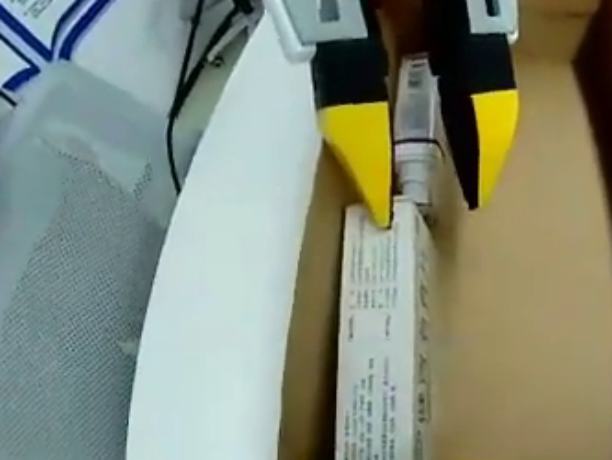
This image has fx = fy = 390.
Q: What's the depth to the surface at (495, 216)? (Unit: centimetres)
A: 19.1 cm
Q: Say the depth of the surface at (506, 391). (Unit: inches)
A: 5.9 in
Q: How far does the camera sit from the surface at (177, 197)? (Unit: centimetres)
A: 33.6 cm
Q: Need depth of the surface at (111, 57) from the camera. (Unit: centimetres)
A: 140.8 cm
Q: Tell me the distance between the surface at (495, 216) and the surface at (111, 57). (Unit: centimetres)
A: 172.6 cm
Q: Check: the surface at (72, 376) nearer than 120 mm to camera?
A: nope
